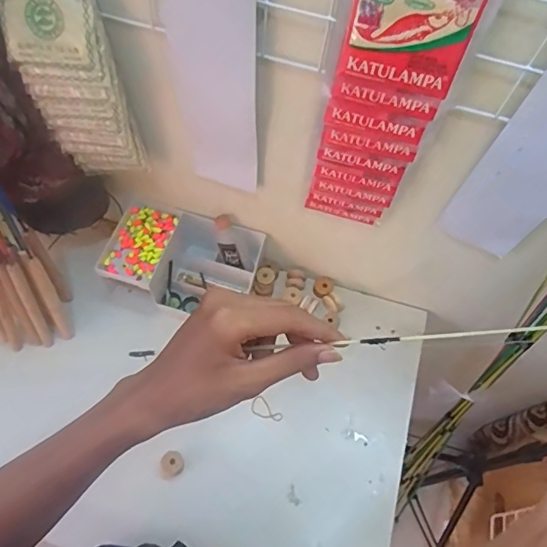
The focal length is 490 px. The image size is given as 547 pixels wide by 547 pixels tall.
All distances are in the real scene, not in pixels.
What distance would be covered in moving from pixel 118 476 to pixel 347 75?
2.004 feet

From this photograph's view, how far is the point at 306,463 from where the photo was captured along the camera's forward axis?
729 mm

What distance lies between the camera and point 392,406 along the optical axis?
30.13 inches

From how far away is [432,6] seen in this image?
15.27 inches

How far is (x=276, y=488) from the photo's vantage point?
0.712m

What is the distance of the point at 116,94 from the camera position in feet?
1.791

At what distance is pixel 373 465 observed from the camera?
73.2cm

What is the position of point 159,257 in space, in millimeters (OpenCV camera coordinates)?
(-178, -24, 767)

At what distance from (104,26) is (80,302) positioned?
0.472 metres

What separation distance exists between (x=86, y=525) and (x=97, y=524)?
0.57 inches

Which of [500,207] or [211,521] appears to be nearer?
[500,207]

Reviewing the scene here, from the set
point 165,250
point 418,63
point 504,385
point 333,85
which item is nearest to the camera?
point 418,63

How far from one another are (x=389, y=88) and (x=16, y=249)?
1.694 feet

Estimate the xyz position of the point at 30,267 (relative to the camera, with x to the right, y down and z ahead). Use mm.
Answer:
(-331, -8, 671)

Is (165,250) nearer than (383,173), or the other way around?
(383,173)

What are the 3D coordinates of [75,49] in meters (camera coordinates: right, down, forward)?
(-0.199, -0.225, 0.495)

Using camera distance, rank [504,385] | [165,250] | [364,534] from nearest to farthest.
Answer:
1. [364,534]
2. [165,250]
3. [504,385]

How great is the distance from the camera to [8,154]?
58.7cm

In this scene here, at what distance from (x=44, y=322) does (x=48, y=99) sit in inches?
12.97

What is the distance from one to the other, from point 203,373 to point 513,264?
19.22 inches

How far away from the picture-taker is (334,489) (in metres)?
0.713

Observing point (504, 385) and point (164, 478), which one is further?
point (504, 385)

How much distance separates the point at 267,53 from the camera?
19.44 inches
